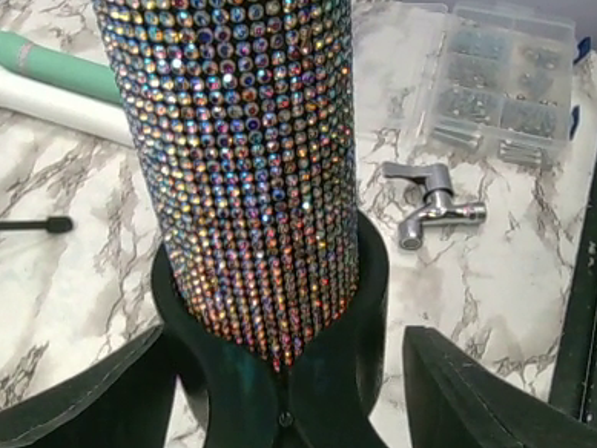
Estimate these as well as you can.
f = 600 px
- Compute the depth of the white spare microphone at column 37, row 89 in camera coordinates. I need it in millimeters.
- Its depth is about 608 mm.
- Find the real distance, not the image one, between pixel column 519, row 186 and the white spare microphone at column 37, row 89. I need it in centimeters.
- They're about 47.8 cm apart.
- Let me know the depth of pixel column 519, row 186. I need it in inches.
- Somewhere near 22.4 in.
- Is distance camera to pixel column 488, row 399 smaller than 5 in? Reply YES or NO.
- YES
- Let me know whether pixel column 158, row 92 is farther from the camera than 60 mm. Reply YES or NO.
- YES
